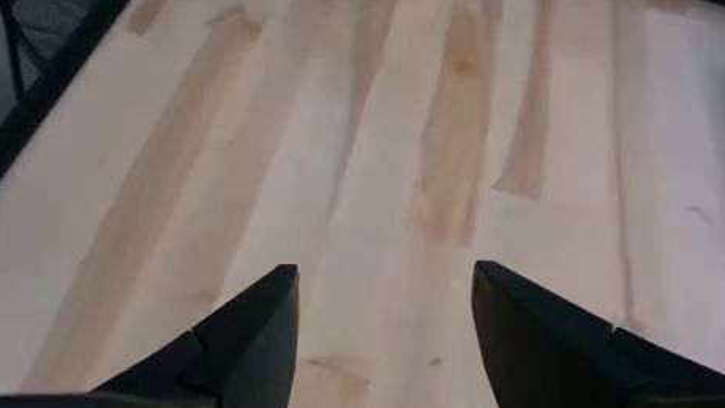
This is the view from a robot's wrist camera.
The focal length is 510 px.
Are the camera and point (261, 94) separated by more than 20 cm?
yes
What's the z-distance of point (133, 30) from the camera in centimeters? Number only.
35.9
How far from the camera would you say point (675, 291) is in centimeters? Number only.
32.8
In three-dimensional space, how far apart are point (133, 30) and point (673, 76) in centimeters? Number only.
42.8
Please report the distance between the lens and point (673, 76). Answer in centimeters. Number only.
43.3
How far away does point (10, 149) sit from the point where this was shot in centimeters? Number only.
29.5
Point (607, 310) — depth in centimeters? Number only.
31.3
